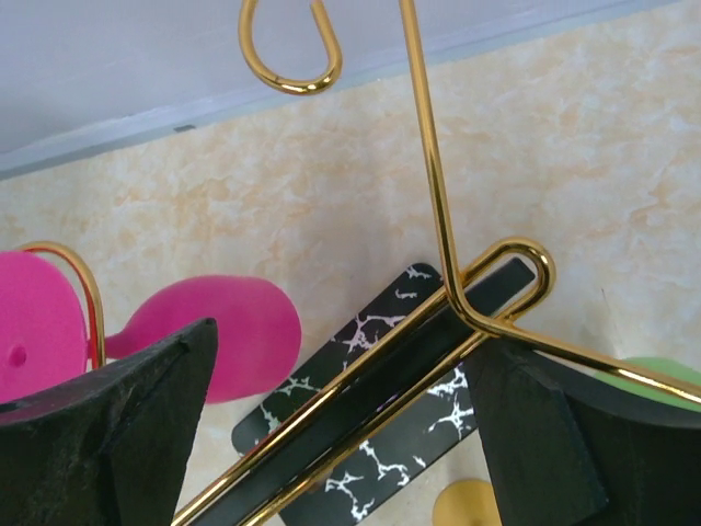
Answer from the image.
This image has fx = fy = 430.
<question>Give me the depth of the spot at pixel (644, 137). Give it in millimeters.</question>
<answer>about 353 millimeters</answer>
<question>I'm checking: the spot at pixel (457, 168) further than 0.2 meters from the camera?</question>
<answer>yes</answer>
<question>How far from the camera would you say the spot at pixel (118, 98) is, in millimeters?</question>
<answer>about 485 millimeters</answer>
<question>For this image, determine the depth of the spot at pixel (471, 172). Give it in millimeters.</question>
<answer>about 394 millimeters</answer>
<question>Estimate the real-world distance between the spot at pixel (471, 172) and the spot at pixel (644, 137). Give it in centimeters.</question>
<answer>about 14.1 centimeters</answer>
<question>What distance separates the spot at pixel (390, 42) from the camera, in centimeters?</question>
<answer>about 41.9 centimeters</answer>
